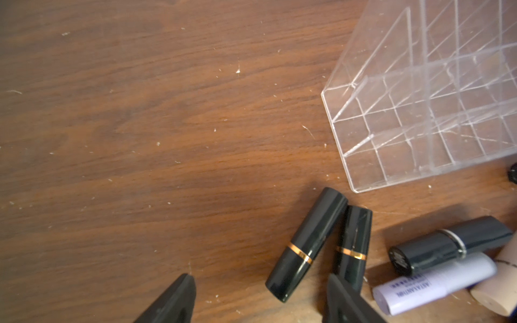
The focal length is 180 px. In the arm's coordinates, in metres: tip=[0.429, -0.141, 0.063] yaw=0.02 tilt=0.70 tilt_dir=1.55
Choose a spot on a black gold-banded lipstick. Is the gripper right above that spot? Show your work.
Black gold-banded lipstick: pixel (304, 247)
Going straight down, the gripper lands at: (256, 260)
Error right in the picture ~ 0.032 m
Error up in the picture ~ 0.011 m
Picture right, in the arm's axes = (cos(yaw), sin(yaw)) = (cos(0.02), sin(0.02)) = (1.000, 0.020)
Picture up, in the arm's axes = (-sin(yaw), cos(yaw)) = (-0.020, 1.000)
Move = error right * picture right + error up * picture up = 0.032 * (1.000, 0.020) + 0.011 * (-0.020, 1.000) = (0.032, 0.012) m
Target = tip + move = (0.429, -0.141) + (0.032, 0.012) = (0.461, -0.129) m
Distance to move = sqrt(0.032**2 + 0.012**2) = 0.034 m
Lined up (within 0.02 m)? 0.034 >= 0.02, so no
